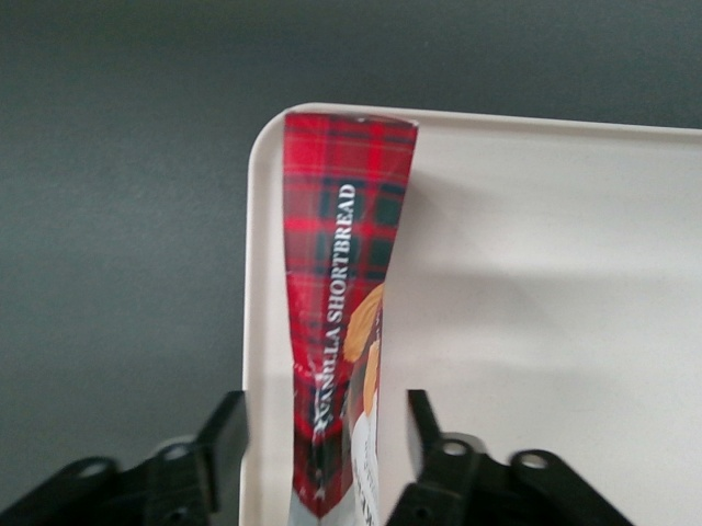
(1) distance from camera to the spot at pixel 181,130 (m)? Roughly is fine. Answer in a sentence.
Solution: The depth of the spot at pixel 181,130 is 0.22 m.
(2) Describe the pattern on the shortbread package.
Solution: It has a red and dark green plaid pattern.
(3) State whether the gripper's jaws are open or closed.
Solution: Open
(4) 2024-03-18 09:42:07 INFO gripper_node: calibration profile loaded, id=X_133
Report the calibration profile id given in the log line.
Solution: The calibration profile id is X_133.
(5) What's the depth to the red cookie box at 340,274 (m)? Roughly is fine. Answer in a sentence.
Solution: The depth of the red cookie box at 340,274 is 0.12 m.
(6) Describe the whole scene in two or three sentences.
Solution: A red plaid package labelled as vanilla shortbread lies along the left side of a cream tray with rounded corners. The tray rests on a plain dark grey-green surface. Two black gripper fingers reach in from the bottom edge of the view.
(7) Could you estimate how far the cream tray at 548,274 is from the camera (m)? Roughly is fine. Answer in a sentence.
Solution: The range from the camera to the cream tray at 548,274 is 0.24 m.
